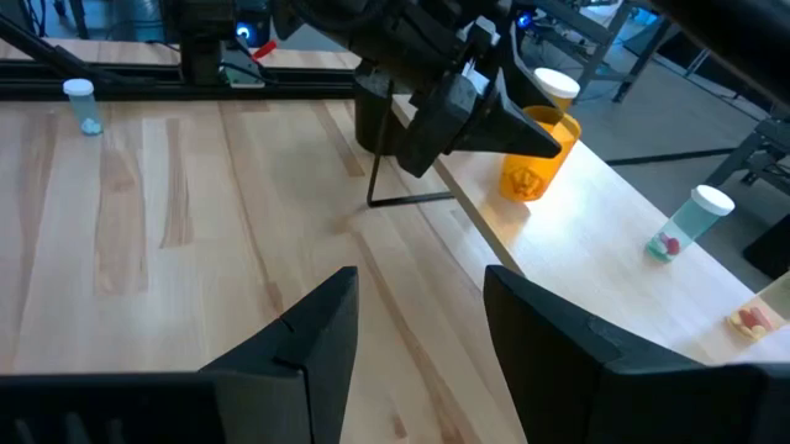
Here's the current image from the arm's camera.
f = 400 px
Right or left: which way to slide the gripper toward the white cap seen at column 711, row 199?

right

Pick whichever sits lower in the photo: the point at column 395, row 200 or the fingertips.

the fingertips

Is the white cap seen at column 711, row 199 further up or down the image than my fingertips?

up

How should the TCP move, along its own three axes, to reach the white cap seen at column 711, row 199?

right 8.5 in, down 1.2 in, forward 6.9 in

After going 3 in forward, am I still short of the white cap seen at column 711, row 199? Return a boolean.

true

